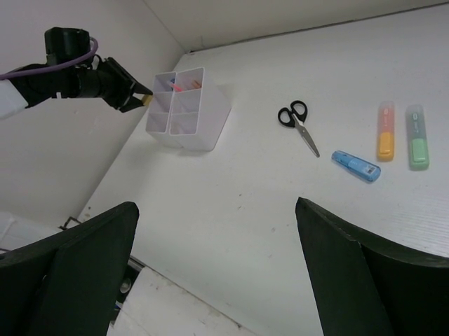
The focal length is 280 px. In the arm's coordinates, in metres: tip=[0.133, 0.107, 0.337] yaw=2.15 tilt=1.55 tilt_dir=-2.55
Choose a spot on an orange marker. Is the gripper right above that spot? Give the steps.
Orange marker: at (386, 141)
Spot straight below the gripper: (345, 312)
Offset right in the image ~ 0.131 m
Offset up in the image ~ 0.232 m
Image right, in the arm's axes = (cos(yaw), sin(yaw)) = (cos(2.15), sin(2.15)) = (-0.547, 0.837)
Image up, in the arm's axes = (-sin(yaw), cos(yaw)) = (-0.837, -0.547)
Move = offset right * image right + offset up * image up = 0.131 * (-0.547, 0.837) + 0.232 * (-0.837, -0.547) = (-0.266, -0.017) m
Target = tip + move = (0.133, 0.107) + (-0.266, -0.017) = (-0.133, 0.090) m
Distance to move = sqrt((-0.266)**2 + (-0.017)**2) = 0.267 m
Lined up (within 0.02 m)? 0.267 >= 0.02, so no
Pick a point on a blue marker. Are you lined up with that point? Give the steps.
Blue marker: at (367, 171)
Spot straight below the gripper: (345, 312)
Offset right in the image ~ 0.089 m
Offset up in the image ~ 0.190 m
Image right, in the arm's axes = (cos(yaw), sin(yaw)) = (cos(2.15), sin(2.15)) = (-0.547, 0.837)
Image up, in the arm's axes = (-sin(yaw), cos(yaw)) = (-0.837, -0.547)
Move = offset right * image right + offset up * image up = 0.089 * (-0.547, 0.837) + 0.190 * (-0.837, -0.547) = (-0.208, -0.029) m
Target = tip + move = (0.133, 0.107) + (-0.208, -0.029) = (-0.075, 0.078) m
Distance to move = sqrt((-0.208)**2 + (-0.029)**2) = 0.210 m
Lined up (within 0.02 m)? 0.210 >= 0.02, so no
